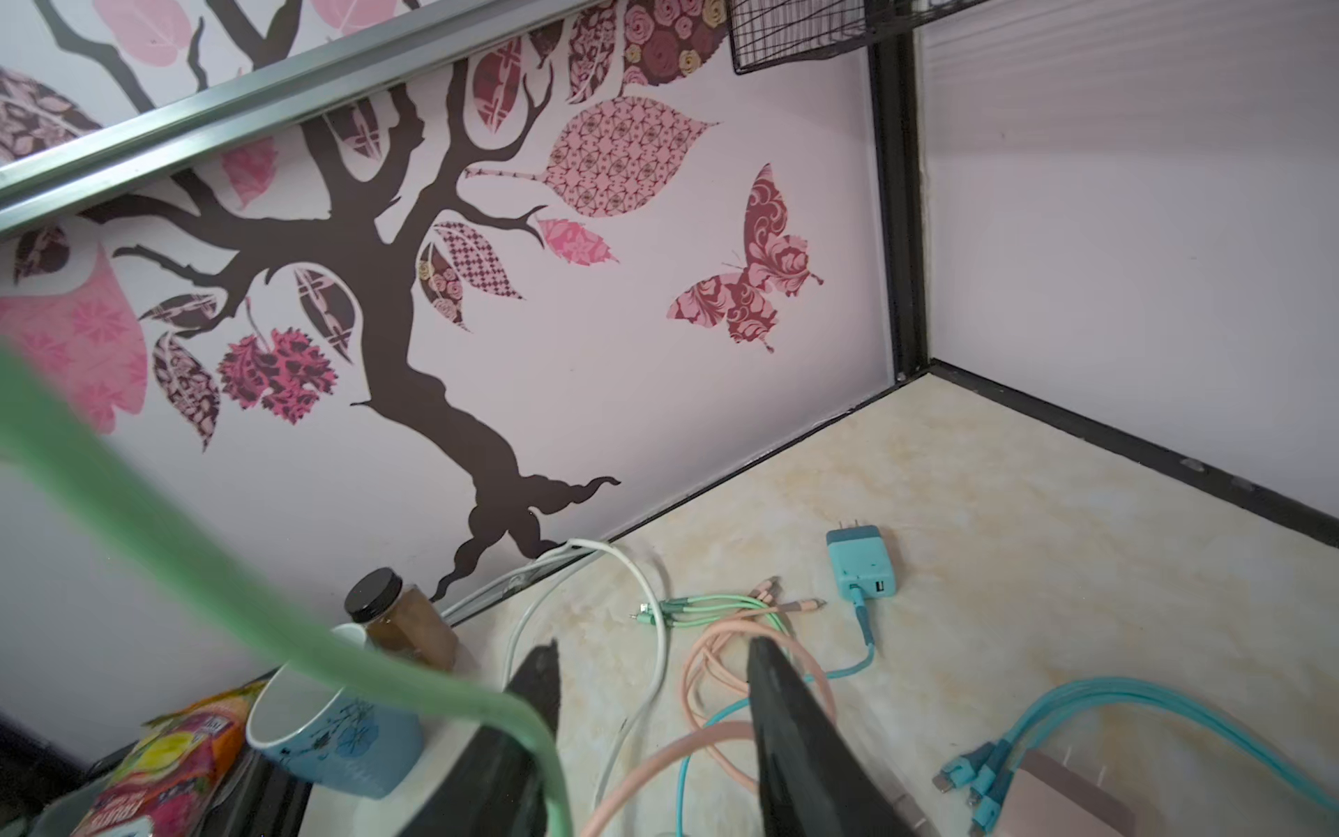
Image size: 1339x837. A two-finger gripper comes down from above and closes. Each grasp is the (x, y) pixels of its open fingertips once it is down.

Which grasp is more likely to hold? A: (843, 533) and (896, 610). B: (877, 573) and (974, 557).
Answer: A

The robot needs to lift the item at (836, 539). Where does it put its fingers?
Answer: [[820, 580], [905, 571]]

